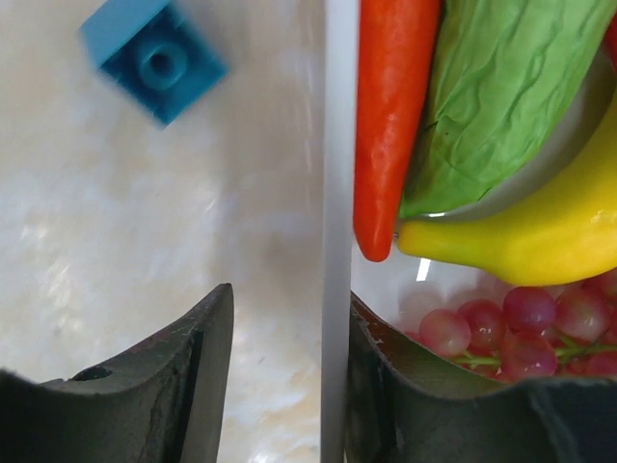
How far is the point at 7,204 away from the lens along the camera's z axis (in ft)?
0.526

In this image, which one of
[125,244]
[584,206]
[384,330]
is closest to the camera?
[384,330]

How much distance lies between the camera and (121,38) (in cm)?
12.0

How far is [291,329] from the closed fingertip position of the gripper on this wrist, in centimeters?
3.8

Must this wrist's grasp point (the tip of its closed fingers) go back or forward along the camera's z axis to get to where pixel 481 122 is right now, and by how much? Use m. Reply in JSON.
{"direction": "back", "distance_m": 0.020}

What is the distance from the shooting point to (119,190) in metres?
0.162

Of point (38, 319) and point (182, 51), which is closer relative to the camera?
point (182, 51)

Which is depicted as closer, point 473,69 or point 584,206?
point 473,69

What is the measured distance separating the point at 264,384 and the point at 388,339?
108 mm

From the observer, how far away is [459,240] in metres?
0.158

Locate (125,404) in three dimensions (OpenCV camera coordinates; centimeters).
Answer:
(-2.2, 2.0, 4.8)

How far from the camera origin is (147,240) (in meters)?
0.167

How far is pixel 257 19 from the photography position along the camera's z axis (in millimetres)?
151

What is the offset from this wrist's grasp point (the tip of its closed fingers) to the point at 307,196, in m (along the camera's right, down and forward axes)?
(0.009, -0.035, 0.018)

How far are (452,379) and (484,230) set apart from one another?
0.100 meters

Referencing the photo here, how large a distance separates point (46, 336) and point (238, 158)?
4.47 inches

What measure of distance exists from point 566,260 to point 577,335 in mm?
40

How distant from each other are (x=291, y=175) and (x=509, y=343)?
4.35 inches

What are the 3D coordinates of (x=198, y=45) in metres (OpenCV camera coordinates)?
(-0.036, -0.060, 0.133)

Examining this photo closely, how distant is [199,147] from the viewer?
160mm

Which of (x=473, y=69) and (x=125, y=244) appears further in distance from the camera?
(x=125, y=244)

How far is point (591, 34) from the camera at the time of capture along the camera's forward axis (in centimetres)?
11.6

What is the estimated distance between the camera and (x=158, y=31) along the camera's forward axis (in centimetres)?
12.6

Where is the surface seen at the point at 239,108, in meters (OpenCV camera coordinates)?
(-0.026, -0.047, 0.158)

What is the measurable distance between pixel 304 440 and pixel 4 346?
140 millimetres

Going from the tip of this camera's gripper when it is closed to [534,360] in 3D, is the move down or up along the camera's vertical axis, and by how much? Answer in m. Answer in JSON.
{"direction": "down", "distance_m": 0.028}

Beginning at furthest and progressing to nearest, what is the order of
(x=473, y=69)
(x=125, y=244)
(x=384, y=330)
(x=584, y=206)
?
(x=125, y=244), (x=584, y=206), (x=473, y=69), (x=384, y=330)
